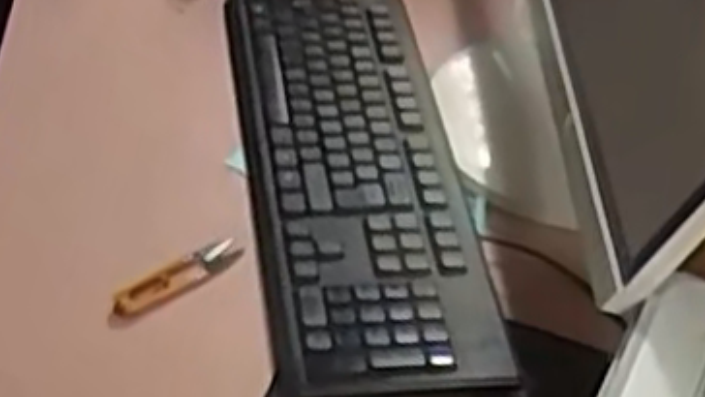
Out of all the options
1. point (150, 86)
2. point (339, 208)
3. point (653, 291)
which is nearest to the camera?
point (653, 291)

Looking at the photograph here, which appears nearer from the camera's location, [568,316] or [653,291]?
[653,291]

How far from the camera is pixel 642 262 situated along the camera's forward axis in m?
0.741

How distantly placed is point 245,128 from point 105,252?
0.532ft

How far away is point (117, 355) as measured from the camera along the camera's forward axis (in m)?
0.846

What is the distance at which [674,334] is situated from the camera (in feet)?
2.400

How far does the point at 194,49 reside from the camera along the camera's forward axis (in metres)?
1.045

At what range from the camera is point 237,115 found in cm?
98.4

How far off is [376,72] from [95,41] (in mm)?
234

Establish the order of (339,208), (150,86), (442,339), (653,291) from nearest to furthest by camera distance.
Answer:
(653,291), (442,339), (339,208), (150,86)

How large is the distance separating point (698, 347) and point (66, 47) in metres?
0.569

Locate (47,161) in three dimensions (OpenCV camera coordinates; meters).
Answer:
(-0.222, -0.027, 0.942)

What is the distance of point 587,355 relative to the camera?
874mm

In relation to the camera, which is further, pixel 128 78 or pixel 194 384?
pixel 128 78

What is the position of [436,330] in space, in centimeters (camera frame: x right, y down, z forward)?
(5.3, 8.4, 84.2)

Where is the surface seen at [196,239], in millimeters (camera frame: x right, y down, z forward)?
(-107, 28, 895)

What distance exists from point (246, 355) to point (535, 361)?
0.627ft

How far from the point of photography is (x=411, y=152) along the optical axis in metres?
0.952

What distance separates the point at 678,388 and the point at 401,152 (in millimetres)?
312

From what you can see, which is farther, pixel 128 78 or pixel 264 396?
pixel 128 78

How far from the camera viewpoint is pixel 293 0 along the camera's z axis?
41.98 inches

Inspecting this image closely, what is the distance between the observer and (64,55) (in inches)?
41.09

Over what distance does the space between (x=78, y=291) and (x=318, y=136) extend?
215 mm
